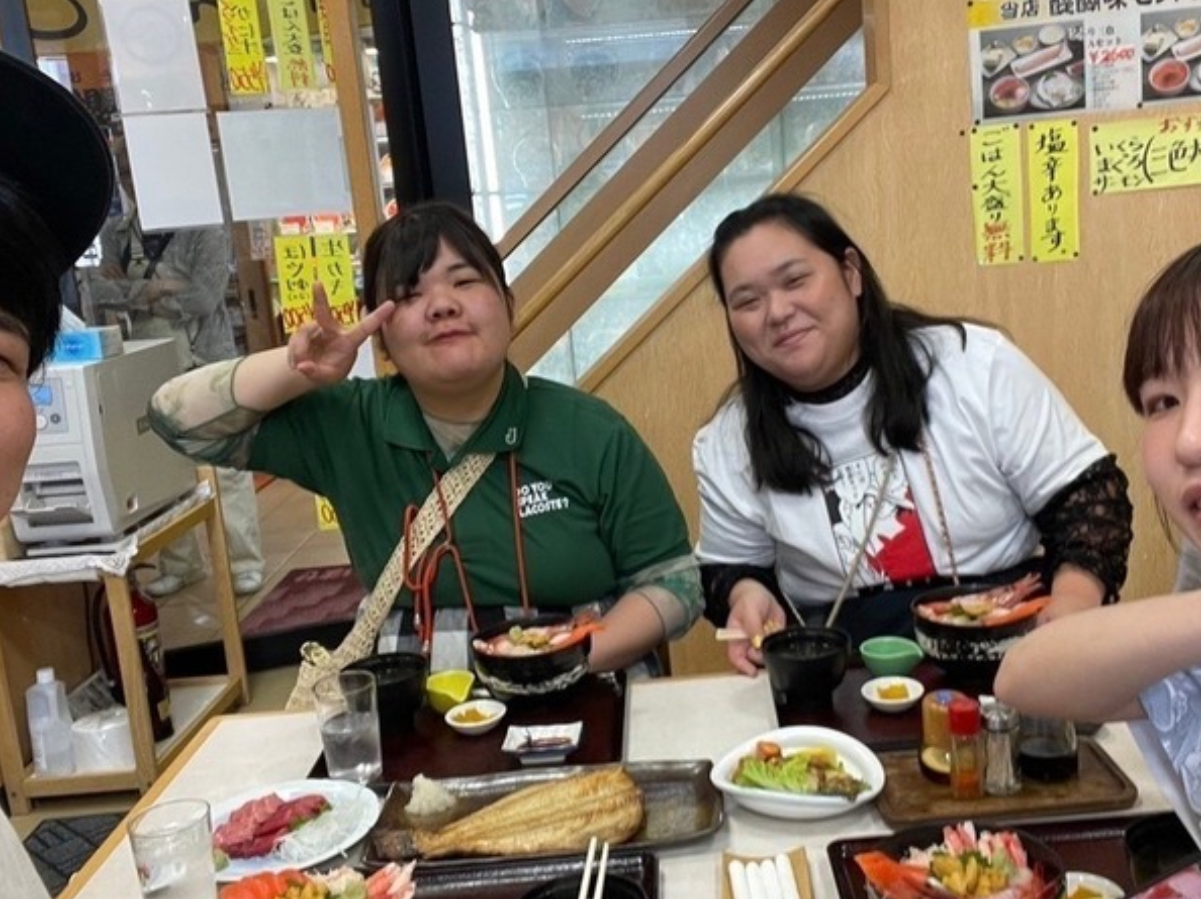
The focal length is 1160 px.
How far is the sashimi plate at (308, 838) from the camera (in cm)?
138.3
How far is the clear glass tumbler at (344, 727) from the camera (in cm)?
155.9
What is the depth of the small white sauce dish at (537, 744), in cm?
159.1
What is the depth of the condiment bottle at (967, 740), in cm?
137.2
